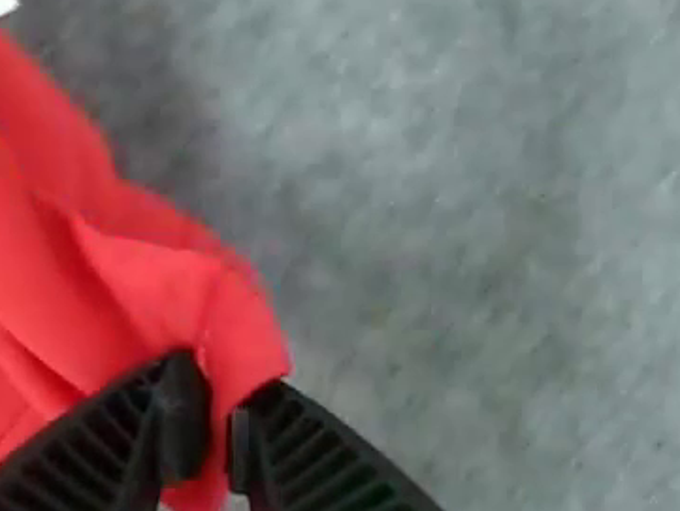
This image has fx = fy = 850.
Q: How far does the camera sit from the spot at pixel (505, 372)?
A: 0.240 m.
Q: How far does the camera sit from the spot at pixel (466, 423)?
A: 0.237 m.
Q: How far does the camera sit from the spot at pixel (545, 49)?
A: 0.231 m.
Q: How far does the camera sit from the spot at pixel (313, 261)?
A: 0.213 m.
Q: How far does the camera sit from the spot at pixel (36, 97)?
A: 0.170 m.
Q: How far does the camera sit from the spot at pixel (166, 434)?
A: 0.116 m.
